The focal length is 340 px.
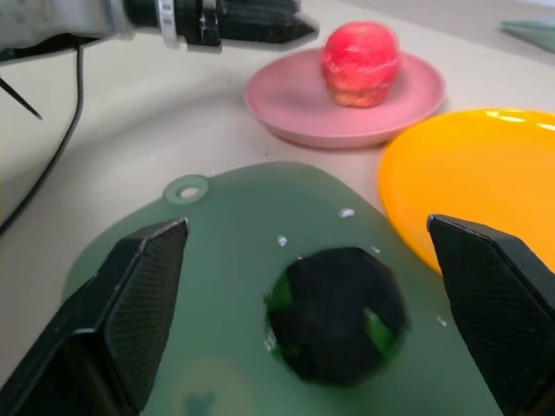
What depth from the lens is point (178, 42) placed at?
0.870 feet

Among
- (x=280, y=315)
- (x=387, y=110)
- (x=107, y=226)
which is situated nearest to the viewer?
(x=280, y=315)

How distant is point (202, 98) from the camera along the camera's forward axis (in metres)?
0.394

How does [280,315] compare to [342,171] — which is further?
[342,171]

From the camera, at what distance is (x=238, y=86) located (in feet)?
1.331

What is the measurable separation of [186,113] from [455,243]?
339mm

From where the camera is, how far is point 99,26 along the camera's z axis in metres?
0.252

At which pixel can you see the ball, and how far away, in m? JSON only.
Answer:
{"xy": [339, 317], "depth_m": 0.142}

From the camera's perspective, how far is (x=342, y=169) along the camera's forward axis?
283mm

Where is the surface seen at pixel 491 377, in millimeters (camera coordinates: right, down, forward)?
(46, 36, 72)

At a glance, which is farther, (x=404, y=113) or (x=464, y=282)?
(x=404, y=113)

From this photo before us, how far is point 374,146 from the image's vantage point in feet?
0.980

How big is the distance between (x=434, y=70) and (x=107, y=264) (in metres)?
0.373

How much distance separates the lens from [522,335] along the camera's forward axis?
6.3 centimetres

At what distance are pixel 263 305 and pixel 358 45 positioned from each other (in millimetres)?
250

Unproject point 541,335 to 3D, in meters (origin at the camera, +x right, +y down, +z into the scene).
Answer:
(0.047, 0.022, 0.059)

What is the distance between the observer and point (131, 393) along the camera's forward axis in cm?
6.3

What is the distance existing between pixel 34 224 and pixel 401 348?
0.923ft
